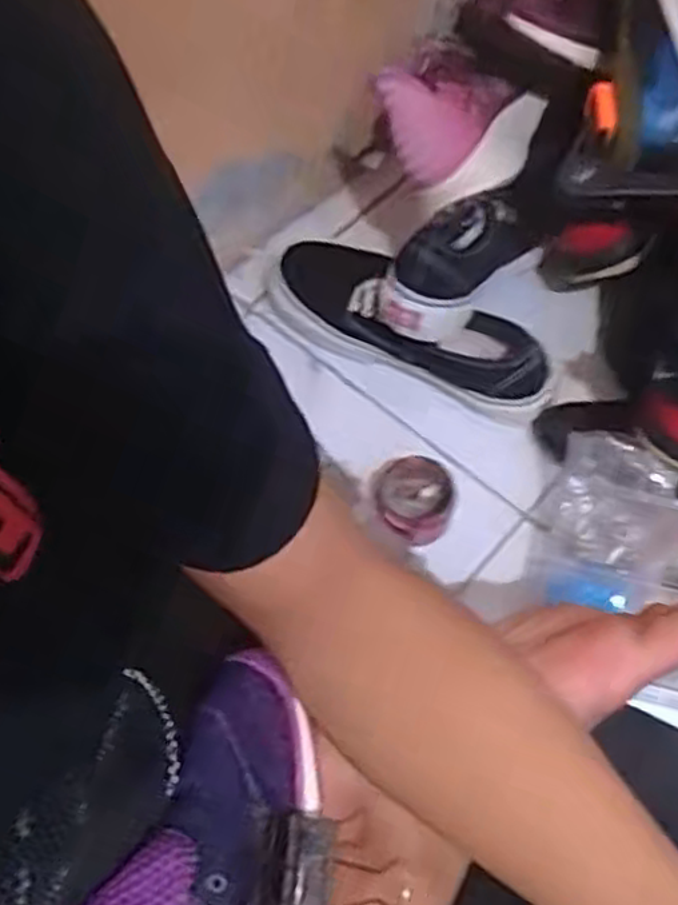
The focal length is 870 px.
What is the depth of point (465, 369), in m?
0.69
